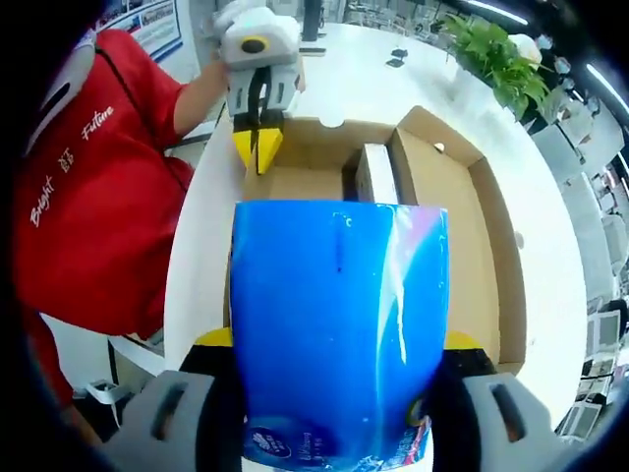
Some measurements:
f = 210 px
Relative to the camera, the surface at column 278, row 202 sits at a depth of 3 inches.
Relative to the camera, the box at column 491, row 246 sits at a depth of 8 inches.
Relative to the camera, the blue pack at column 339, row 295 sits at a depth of 3 inches.
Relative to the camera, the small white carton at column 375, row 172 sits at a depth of 8 inches.
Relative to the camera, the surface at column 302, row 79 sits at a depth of 7 inches.
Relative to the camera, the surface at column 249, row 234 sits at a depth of 3 inches.
